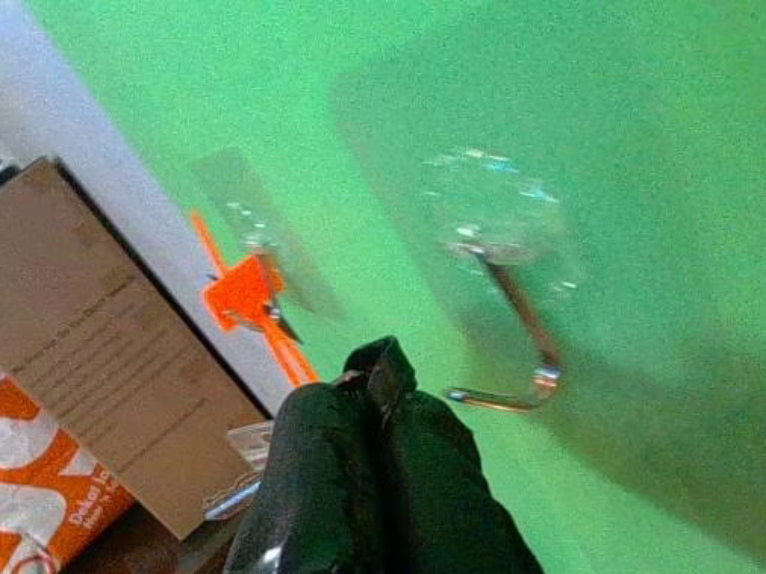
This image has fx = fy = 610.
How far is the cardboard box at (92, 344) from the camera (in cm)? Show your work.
Physical size ≈ 15.8 cm
Endpoints: (38, 402), (150, 283)
Size in the image = √((150 - 38)² + (402 - 283)²) = 163 px
Distance from the camera = focal length · physical size / size in the image = 610 · 15.8 / 163 = 59.1 cm
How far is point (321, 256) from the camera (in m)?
0.148
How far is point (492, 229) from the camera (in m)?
0.084
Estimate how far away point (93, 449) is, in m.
0.614
